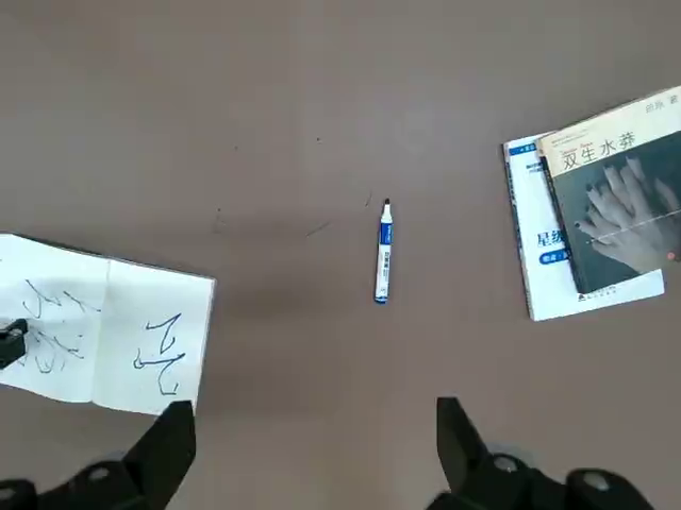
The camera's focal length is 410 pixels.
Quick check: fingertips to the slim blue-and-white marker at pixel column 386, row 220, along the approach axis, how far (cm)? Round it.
38 centimeters
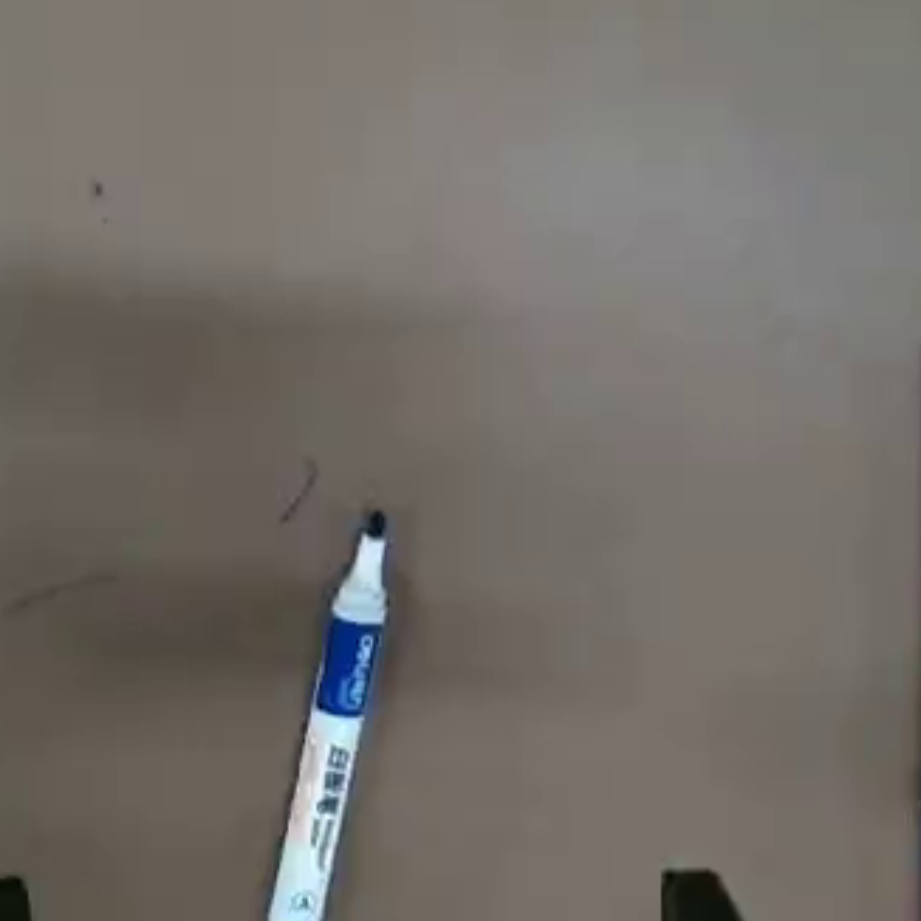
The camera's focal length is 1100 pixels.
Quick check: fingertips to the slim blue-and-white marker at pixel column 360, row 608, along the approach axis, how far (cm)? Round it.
15 centimeters
